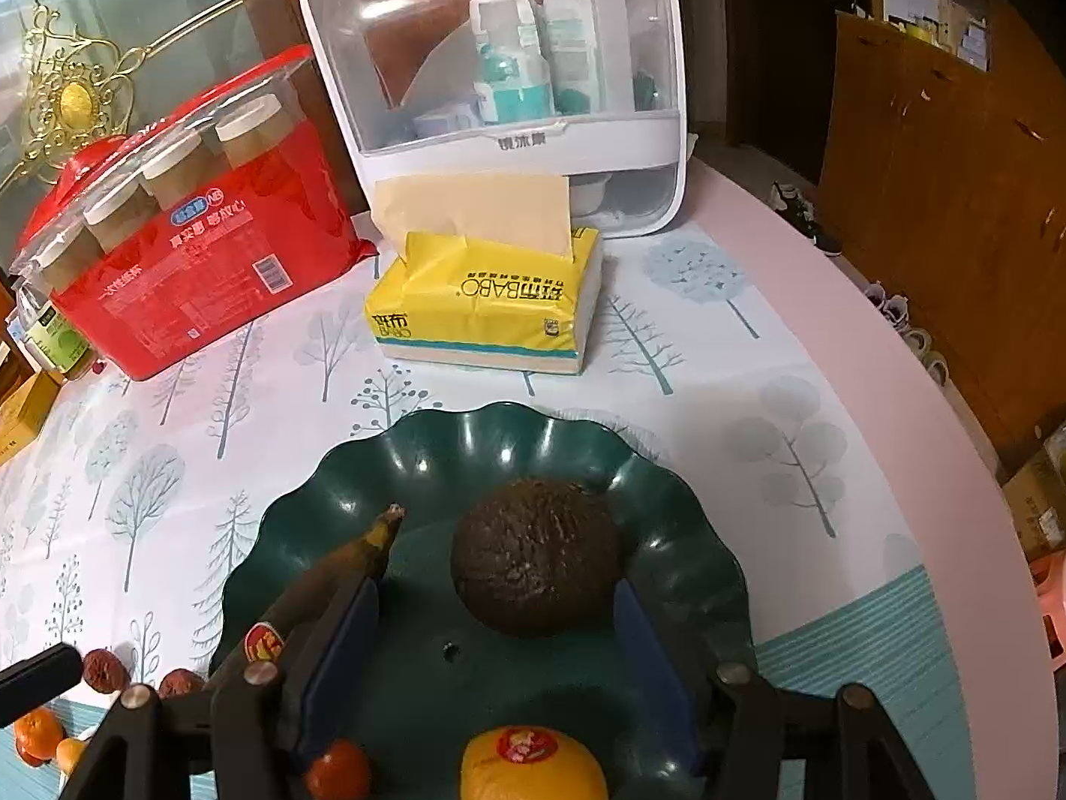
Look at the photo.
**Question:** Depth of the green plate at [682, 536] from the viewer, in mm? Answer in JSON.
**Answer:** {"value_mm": 179}

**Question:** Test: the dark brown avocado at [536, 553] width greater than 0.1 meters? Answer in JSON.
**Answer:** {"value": false}

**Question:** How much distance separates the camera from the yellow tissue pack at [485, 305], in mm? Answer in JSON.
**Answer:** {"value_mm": 239}

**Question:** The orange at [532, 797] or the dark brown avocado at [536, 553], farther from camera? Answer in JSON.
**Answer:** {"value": "dark brown avocado"}

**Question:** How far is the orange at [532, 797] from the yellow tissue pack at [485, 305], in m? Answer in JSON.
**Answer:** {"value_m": 0.227}

